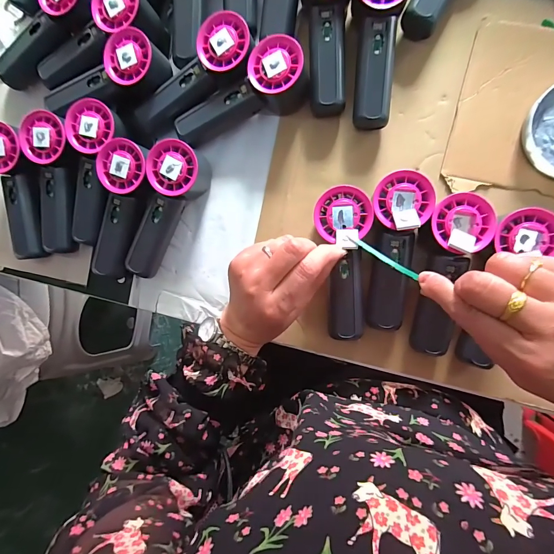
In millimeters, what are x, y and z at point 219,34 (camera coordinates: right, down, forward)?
(-59, -249, 341)

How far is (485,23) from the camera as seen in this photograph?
1.160 ft

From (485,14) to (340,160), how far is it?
0.21 m

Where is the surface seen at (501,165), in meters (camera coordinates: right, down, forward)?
(0.238, -0.119, 0.353)

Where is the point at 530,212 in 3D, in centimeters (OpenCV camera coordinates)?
(23.0, -5.8, 30.3)

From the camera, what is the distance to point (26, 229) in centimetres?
40.2

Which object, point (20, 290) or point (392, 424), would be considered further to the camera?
point (20, 290)

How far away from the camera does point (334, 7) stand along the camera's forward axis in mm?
338

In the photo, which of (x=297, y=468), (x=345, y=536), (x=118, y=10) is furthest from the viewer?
(x=118, y=10)

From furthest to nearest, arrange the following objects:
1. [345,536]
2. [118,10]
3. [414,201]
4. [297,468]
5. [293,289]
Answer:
[118,10] → [414,201] → [293,289] → [297,468] → [345,536]

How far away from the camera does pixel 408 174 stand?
319 mm

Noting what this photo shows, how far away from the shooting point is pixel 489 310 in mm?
208

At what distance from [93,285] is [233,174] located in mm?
232

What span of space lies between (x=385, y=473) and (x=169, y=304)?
30.5cm

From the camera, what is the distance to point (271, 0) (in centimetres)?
35.7

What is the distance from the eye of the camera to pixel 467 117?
358 millimetres

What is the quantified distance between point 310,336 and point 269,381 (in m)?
0.11

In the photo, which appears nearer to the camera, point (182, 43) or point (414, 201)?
point (414, 201)

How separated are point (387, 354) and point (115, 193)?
0.35 m

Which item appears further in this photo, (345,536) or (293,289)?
(293,289)

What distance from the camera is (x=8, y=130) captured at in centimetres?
37.6

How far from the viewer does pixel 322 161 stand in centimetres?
38.3

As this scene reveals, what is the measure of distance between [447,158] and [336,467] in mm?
328
